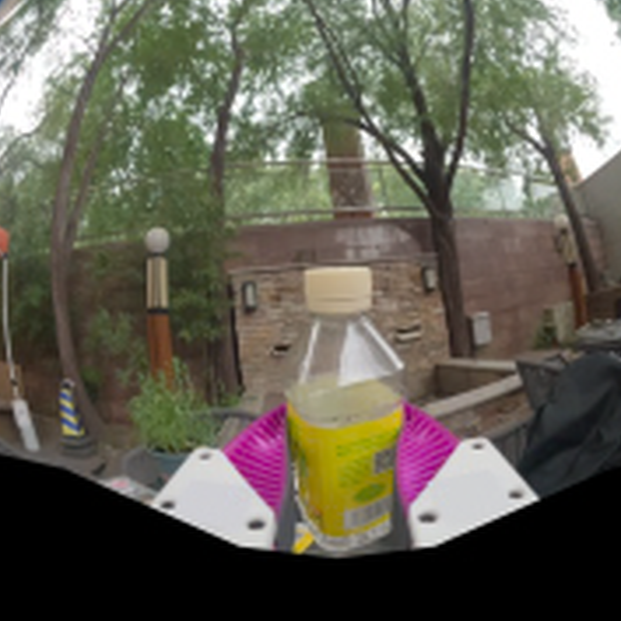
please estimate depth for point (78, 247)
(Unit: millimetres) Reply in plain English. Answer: The distance from the camera to point (78, 247) is 2635 mm.
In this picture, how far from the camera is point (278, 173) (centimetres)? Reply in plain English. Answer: The camera sees point (278, 173) at a depth of 324.9 cm.
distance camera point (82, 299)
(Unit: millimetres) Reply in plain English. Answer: Point (82, 299) sits 2625 mm from the camera.
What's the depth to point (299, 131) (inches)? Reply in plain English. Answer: The z-distance from the camera to point (299, 131) is 122.3 in.
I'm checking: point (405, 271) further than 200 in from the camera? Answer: no
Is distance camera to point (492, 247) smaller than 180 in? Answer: yes
